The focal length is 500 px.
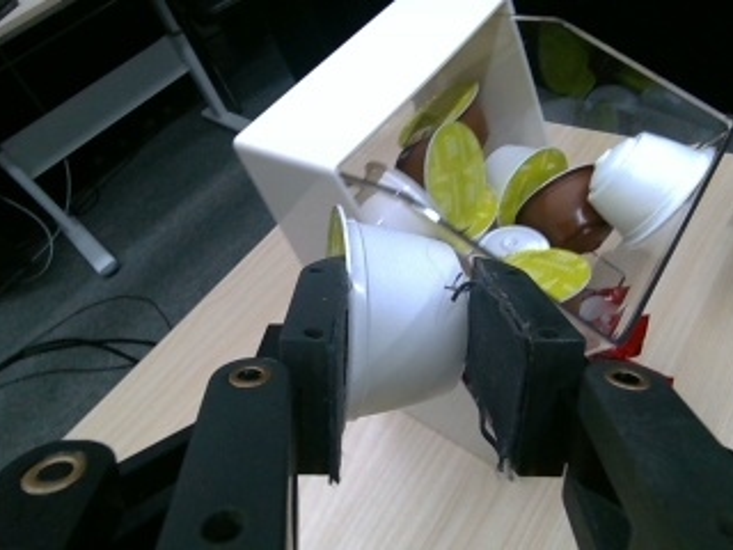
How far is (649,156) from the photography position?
21.1 cm

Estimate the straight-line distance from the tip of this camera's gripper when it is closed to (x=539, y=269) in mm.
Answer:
121

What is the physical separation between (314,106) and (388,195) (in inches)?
2.63

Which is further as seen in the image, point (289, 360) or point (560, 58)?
point (560, 58)

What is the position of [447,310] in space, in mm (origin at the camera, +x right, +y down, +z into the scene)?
(17, 8, 107)

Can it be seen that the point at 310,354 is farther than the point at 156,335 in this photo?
No

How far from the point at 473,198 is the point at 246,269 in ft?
1.147

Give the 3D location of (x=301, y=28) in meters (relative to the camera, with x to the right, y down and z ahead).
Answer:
(-0.189, -0.714, 1.436)

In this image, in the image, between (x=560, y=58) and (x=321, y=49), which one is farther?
(x=321, y=49)

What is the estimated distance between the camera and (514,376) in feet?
0.261

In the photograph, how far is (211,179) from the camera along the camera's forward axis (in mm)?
1909

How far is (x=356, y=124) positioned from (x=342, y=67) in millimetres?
50

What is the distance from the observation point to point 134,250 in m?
1.761

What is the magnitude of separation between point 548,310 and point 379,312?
1.22 inches

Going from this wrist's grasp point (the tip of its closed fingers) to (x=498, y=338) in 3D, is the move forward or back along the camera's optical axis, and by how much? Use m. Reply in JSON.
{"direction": "back", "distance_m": 0.026}

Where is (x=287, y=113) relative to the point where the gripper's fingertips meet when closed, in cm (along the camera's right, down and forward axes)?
(-4.5, -8.0, 10.9)

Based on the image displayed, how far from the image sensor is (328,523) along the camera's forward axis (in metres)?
0.353

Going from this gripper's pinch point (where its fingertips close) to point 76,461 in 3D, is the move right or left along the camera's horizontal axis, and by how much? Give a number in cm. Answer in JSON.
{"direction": "left", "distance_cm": 4.4}

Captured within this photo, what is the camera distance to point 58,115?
1.821 meters

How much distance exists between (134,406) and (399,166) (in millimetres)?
370

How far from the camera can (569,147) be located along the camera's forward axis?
0.281 meters

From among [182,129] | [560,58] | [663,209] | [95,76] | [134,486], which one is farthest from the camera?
[182,129]

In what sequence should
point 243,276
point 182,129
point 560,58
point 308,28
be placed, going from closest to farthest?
1. point 560,58
2. point 243,276
3. point 308,28
4. point 182,129

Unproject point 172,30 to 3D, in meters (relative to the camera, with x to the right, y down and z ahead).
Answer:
(-0.748, -0.944, 1.915)

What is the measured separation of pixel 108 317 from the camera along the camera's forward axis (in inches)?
61.79

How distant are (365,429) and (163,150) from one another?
2.107 meters

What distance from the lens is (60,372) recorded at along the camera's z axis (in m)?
1.476
